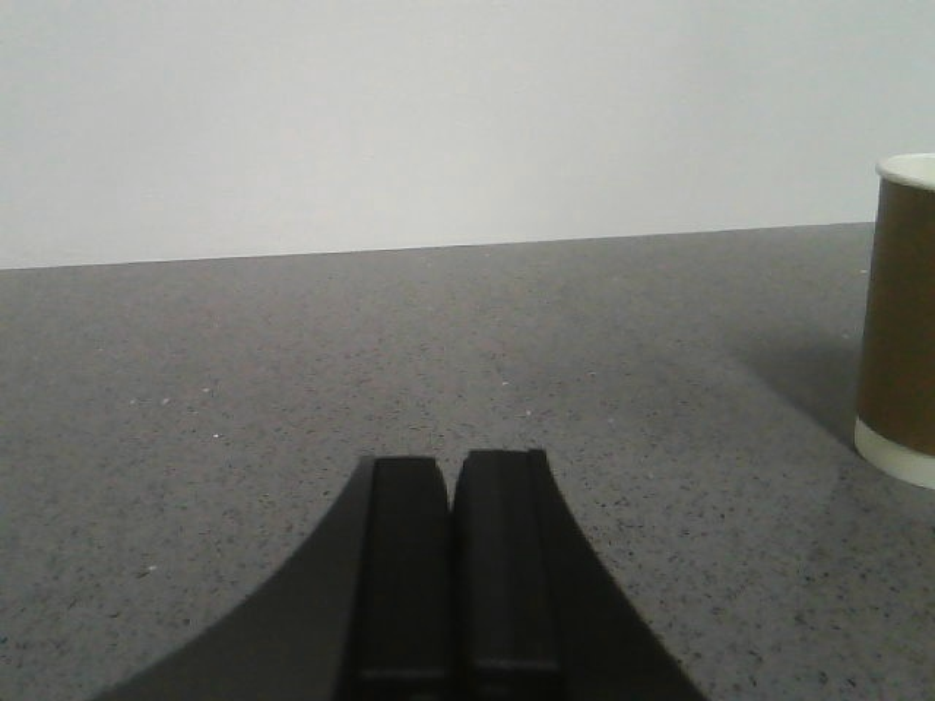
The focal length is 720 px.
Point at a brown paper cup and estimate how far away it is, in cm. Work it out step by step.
Pixel: (894, 431)
Opposite edges: (894, 156), (894, 475)
Apparent size = 475 - 156 = 319 px
Physical size ≈ 14.1 cm
Depth = focal length * physical size / apparent size = 720 * 14.1 / 319 = 31.8 cm
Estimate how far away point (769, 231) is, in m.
0.687
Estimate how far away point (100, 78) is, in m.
0.568
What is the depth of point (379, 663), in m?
0.071
